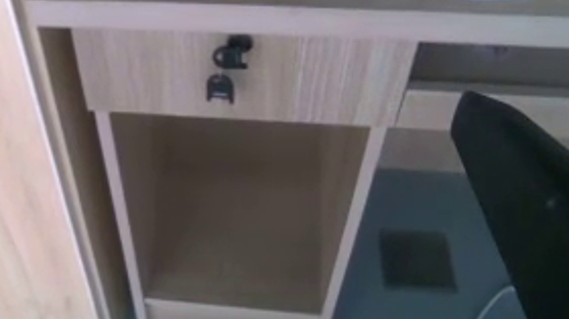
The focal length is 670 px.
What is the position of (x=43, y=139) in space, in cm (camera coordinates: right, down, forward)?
(-22.0, -1.8, 58.9)

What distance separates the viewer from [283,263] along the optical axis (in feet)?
3.12

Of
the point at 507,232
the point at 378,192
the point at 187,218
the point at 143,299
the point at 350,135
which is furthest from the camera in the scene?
the point at 378,192

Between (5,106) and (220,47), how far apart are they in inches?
8.03

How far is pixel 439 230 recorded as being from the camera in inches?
44.45

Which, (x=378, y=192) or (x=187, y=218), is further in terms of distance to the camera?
(x=378, y=192)

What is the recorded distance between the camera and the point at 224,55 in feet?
1.71

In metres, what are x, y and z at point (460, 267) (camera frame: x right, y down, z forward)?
(0.259, 0.164, 1.096)

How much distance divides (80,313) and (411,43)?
1.832ft

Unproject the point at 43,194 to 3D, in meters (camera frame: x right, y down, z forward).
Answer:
(-0.243, 0.036, 0.651)

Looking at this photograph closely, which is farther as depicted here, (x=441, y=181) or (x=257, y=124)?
(x=441, y=181)

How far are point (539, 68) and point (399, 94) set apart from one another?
0.12 metres

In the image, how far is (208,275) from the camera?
3.040 feet

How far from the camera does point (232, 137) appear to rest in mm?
1059

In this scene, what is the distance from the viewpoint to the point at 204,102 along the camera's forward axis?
576 millimetres

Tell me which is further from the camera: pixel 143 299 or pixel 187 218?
pixel 187 218

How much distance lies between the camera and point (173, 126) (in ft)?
3.43

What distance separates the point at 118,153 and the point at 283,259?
36.5 cm

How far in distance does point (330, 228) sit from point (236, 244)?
0.17 metres

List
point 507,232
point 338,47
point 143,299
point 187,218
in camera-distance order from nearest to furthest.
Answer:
point 507,232 → point 338,47 → point 143,299 → point 187,218

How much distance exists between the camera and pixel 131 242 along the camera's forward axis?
76.8 cm

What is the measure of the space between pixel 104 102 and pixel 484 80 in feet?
1.04

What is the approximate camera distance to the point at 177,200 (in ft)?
3.23
